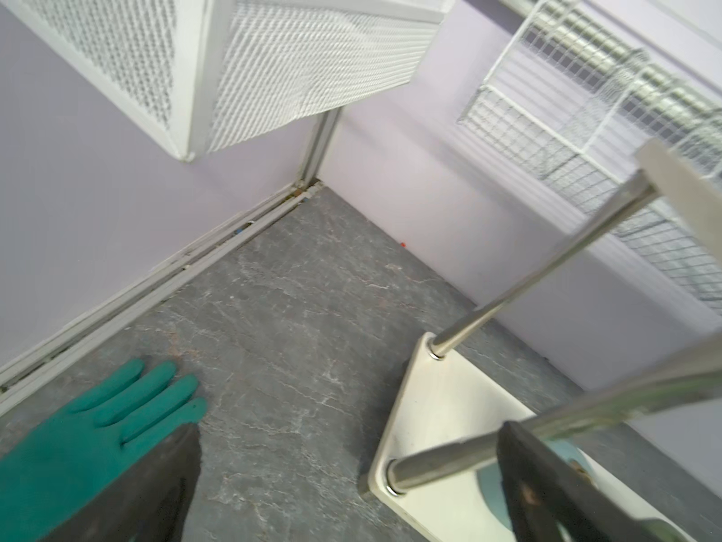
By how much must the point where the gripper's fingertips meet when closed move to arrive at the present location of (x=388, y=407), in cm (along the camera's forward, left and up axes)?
(30.9, -4.1, -11.7)

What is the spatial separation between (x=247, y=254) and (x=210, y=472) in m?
0.26

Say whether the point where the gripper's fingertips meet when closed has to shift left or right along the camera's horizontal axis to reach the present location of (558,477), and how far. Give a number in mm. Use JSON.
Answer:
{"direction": "right", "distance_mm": 49}

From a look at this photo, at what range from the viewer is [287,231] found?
0.50 metres

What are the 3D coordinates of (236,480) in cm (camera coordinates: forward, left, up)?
(28.4, 11.9, -18.6)

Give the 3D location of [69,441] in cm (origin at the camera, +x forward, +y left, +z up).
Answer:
(23.0, 23.4, -12.7)

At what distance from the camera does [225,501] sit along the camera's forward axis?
0.27 metres

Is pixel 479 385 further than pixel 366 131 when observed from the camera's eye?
No

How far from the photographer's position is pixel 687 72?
37.5cm

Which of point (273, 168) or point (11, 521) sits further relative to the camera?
point (273, 168)

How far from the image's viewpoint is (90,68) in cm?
10.5

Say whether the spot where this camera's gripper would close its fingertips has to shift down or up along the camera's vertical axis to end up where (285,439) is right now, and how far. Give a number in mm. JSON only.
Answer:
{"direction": "down", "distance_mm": 120}

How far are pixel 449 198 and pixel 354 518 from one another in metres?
0.47

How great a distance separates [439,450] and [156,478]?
214mm

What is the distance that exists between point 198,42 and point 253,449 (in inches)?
12.88

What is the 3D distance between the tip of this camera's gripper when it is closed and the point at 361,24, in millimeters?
167

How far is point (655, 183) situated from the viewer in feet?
0.66

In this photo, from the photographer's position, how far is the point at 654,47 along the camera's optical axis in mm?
376

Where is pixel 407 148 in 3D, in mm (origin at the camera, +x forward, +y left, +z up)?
(555, -83, 208)

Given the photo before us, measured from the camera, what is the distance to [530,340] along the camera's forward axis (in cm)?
64.1

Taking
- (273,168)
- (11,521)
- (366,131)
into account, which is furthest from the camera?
(366,131)

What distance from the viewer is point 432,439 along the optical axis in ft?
1.10

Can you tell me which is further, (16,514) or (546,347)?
(546,347)

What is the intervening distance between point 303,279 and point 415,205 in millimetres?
272

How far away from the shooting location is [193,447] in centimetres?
9.4

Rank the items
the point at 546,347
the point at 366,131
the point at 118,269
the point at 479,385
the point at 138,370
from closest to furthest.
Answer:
the point at 138,370, the point at 118,269, the point at 479,385, the point at 366,131, the point at 546,347

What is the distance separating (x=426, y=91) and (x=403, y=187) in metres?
0.16
